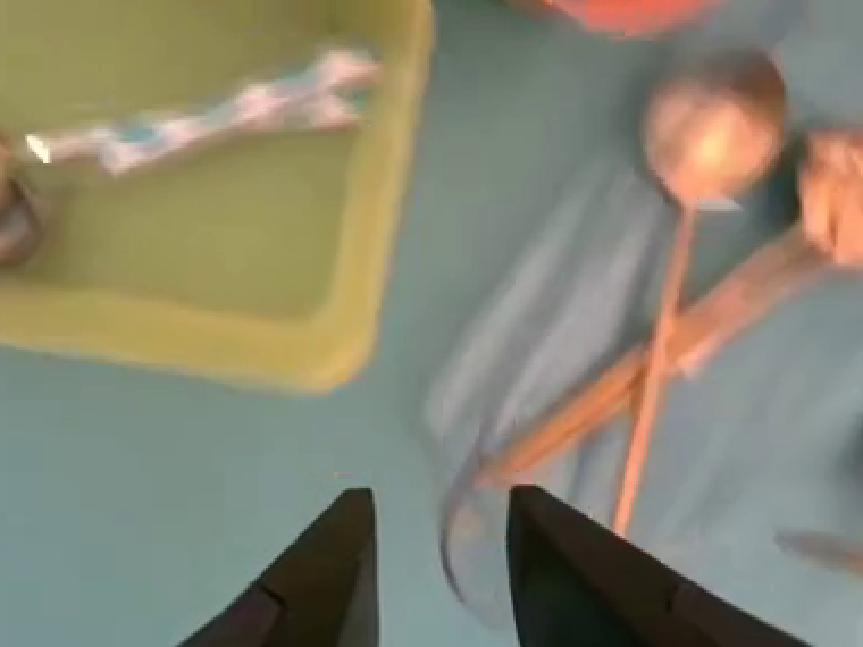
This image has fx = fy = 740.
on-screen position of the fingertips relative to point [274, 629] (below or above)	above
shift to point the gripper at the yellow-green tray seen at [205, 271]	7.0 centimetres left and 0.6 centimetres up
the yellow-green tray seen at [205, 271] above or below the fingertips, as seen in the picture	above
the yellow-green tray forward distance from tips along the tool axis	17.5 centimetres
